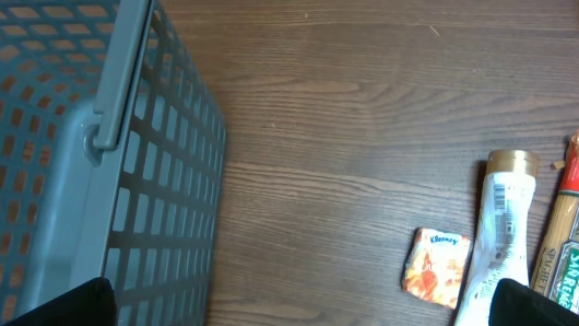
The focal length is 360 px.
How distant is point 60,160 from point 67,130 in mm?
41

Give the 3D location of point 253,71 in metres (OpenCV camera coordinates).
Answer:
(-0.048, -0.124, 0.488)

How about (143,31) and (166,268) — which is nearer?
(143,31)

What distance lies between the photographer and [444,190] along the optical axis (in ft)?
1.339

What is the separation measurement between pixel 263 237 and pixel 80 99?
1.013 ft

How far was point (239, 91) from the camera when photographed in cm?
48.5

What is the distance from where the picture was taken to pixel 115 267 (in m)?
0.216

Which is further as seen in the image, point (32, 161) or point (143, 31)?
point (32, 161)

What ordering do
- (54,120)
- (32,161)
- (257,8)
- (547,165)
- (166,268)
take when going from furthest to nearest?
(257,8)
(54,120)
(32,161)
(547,165)
(166,268)

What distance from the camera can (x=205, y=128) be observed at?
36.3cm

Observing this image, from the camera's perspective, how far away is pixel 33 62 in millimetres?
402

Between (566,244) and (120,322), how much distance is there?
42.2cm

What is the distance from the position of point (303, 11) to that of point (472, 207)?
0.338 metres

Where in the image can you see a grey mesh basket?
(56,139)

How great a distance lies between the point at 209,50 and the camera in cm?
50.9

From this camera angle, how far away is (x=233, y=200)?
0.450 metres

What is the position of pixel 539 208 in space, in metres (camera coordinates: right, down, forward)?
(0.279, 0.051, 0.386)

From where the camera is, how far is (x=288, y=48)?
48.8 centimetres
